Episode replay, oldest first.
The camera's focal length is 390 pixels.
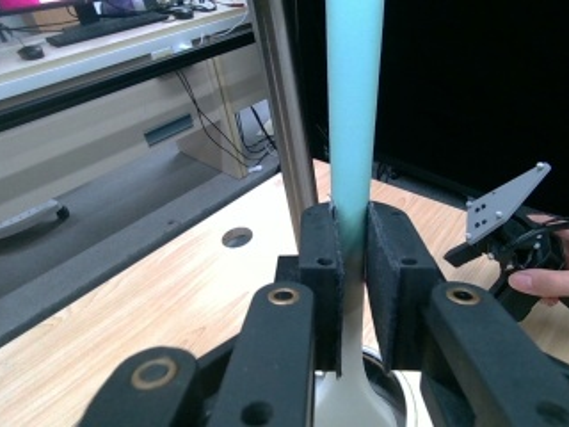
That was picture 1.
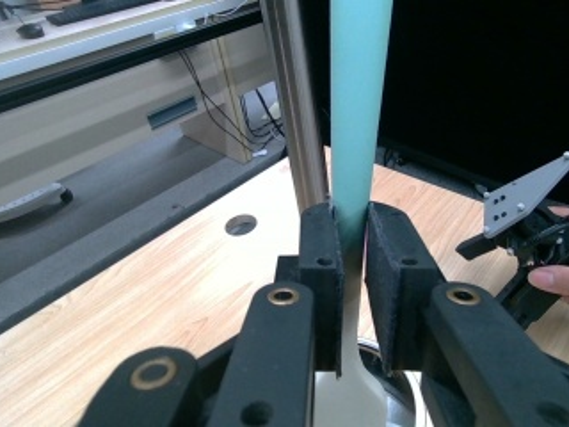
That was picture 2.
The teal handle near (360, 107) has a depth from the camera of 0.08 meters.
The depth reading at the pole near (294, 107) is 0.17 meters.
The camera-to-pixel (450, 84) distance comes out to 1.14 meters.
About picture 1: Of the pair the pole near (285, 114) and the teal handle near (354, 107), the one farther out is the pole.
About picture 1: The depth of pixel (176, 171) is 2.16 meters.
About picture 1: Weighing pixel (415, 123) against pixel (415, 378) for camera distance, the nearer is pixel (415, 378).
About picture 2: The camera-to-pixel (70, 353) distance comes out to 0.47 meters.
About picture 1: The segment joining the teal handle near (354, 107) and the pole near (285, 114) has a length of 0.11 meters.
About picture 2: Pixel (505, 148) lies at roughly 1.11 meters from the camera.
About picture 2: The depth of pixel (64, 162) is 1.42 meters.
